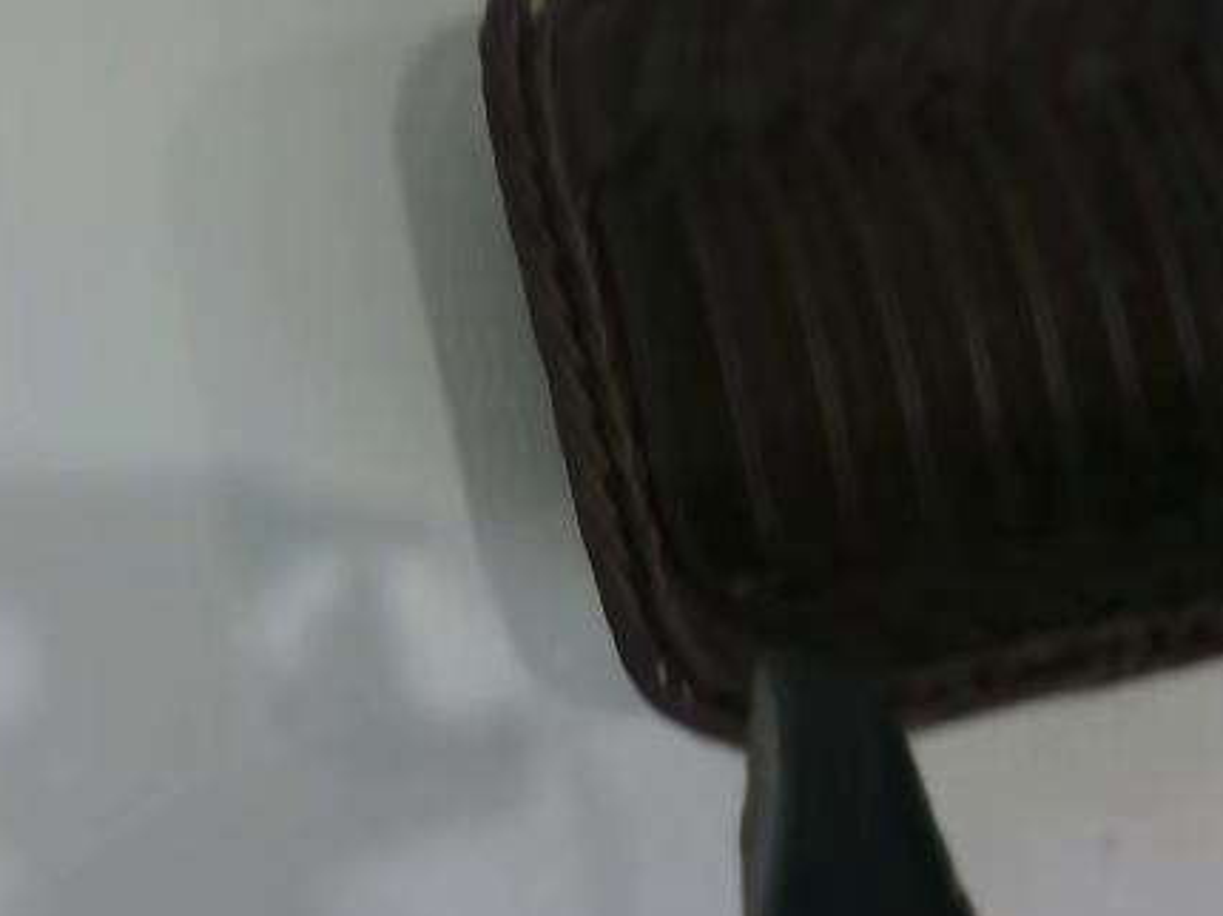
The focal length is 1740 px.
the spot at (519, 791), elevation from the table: 0 millimetres.
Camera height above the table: 472 millimetres.
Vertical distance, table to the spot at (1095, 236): 20 millimetres.
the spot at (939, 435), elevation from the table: 20 millimetres.
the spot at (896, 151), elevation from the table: 19 millimetres.
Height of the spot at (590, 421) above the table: 91 millimetres.
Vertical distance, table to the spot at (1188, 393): 22 millimetres.
